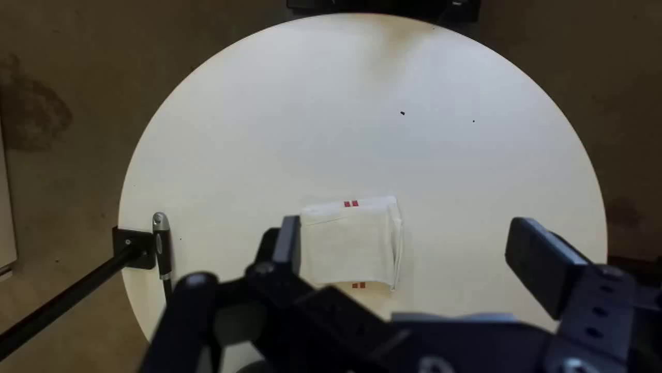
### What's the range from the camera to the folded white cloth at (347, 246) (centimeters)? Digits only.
69.5

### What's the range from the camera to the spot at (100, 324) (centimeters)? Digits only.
167.6

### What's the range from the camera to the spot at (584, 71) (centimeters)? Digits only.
127.9

